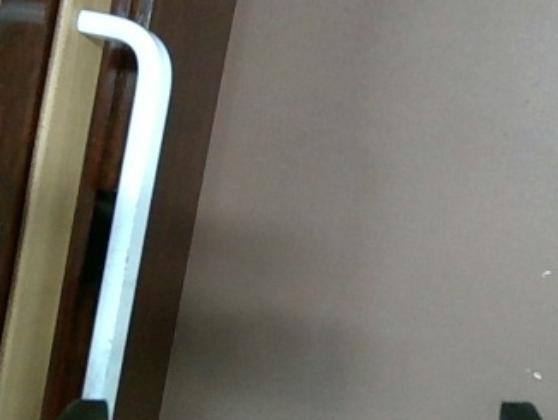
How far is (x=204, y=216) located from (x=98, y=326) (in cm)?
15.7

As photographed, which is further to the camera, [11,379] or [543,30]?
[543,30]

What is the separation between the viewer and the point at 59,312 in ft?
0.86

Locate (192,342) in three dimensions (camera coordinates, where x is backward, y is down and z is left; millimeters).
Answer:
(-387, 75, 48)

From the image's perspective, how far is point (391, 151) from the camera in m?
0.36

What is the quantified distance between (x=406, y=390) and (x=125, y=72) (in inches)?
8.72

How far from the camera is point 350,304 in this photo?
365 mm

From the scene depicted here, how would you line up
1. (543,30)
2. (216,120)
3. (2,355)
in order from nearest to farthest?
(2,355) → (543,30) → (216,120)

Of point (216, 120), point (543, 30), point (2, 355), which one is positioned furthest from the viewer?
point (216, 120)

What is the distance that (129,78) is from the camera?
26.2 cm

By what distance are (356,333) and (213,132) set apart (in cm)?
13.7

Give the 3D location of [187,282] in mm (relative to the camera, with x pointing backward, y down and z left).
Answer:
(-386, 41, 51)

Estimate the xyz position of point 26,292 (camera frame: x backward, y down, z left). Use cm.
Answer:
(-22.9, 2.7, 8.3)

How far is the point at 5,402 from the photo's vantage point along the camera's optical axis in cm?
23.1

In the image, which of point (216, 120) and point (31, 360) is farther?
point (216, 120)

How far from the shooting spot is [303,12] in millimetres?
364

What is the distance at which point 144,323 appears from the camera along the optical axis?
0.34 metres

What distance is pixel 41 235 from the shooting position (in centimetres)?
23.0

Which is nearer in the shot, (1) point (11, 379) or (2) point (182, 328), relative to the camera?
(1) point (11, 379)

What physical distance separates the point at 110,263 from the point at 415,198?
0.18 metres

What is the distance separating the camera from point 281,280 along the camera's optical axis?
0.37 metres

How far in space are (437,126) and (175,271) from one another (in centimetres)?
16.2

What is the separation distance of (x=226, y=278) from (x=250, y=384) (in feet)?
0.20
